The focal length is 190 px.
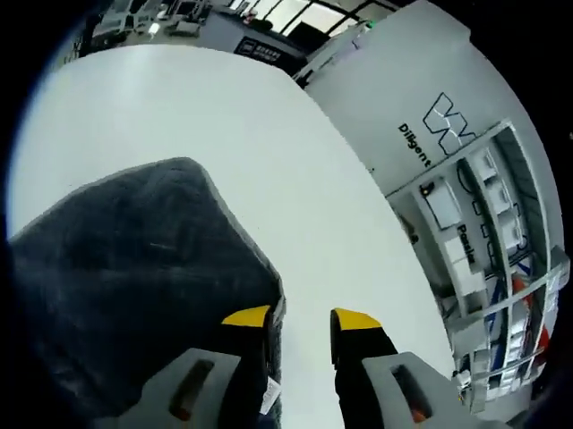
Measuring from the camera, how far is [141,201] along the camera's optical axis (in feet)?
0.357

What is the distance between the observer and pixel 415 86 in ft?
4.278

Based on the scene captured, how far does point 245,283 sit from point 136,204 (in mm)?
106

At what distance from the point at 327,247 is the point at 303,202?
0.068 meters

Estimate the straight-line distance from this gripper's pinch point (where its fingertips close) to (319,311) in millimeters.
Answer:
76

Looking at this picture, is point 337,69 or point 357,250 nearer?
point 357,250

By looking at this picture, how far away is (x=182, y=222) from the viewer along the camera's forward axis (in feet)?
0.409

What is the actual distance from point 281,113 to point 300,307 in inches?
14.17

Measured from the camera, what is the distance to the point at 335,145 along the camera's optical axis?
43.4cm

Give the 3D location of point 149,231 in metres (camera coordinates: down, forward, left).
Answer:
(0.006, 0.106, 0.105)

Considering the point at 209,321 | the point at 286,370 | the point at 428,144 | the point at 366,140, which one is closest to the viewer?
the point at 209,321

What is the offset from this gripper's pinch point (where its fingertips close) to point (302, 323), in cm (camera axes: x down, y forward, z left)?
(4.5, 4.4, 0.6)

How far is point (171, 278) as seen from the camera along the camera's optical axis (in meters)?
0.101

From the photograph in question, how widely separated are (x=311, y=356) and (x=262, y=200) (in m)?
0.178

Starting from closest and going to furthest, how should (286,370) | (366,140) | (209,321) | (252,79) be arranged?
(209,321), (286,370), (252,79), (366,140)

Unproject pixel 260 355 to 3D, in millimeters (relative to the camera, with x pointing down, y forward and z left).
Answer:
(54, 63, 15)

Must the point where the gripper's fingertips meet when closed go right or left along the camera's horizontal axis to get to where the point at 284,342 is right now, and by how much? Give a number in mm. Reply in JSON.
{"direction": "left", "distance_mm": 23}

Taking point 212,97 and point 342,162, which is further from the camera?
point 342,162

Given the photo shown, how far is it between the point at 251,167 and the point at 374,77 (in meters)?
2.159

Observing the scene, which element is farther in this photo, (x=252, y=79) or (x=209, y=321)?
(x=252, y=79)

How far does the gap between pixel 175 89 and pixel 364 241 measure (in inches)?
15.98

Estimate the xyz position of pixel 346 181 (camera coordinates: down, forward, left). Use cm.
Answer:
(-8.5, 37.5, -10.2)

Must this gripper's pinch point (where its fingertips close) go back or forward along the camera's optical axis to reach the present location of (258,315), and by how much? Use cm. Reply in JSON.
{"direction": "back", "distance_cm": 3.5}

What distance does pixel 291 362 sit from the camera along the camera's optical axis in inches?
5.62

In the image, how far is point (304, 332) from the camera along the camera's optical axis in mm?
167

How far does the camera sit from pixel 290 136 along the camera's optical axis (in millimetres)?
321

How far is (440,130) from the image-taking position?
4.495ft
